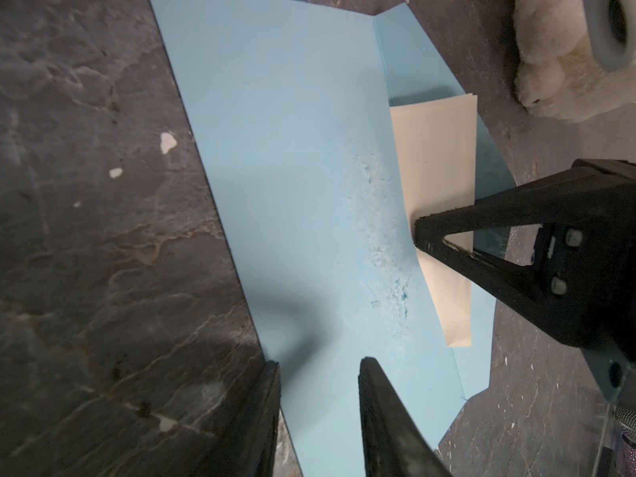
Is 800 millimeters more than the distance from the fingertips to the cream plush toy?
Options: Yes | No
Yes
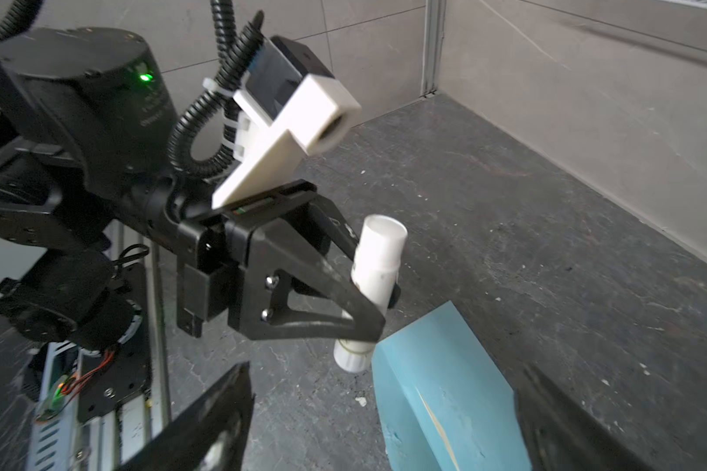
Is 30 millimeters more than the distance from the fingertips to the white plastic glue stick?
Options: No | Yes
No
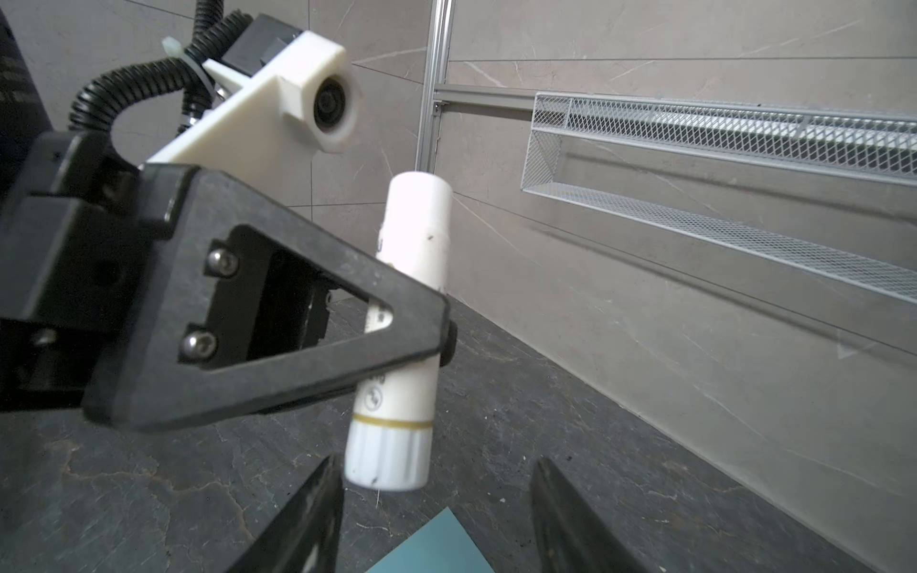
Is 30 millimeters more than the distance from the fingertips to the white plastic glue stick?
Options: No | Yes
Yes
